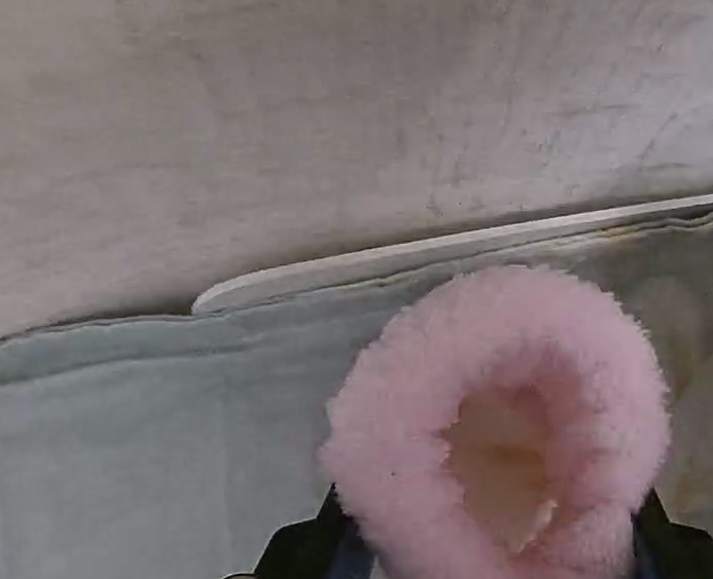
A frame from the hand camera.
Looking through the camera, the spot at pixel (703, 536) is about 8 cm away.
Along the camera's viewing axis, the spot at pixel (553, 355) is 10 cm out.
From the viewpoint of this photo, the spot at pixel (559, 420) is 10 cm away.
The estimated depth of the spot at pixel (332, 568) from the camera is 9 cm.
